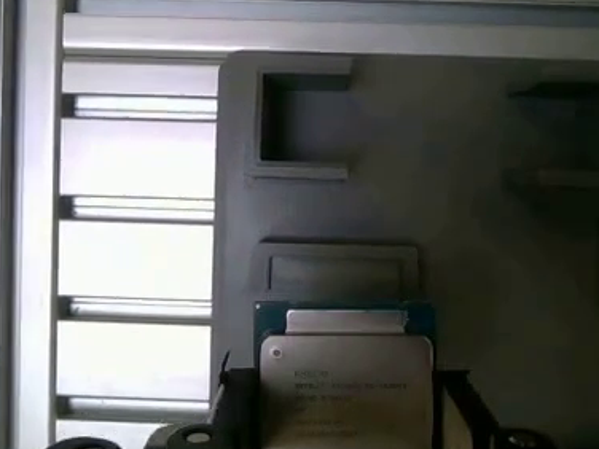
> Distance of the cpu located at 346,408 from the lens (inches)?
The cpu located at 346,408 sits 6.1 inches from the camera.
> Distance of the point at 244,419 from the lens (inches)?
The point at 244,419 sits 5.6 inches from the camera.
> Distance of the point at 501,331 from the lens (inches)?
The point at 501,331 sits 9.4 inches from the camera.
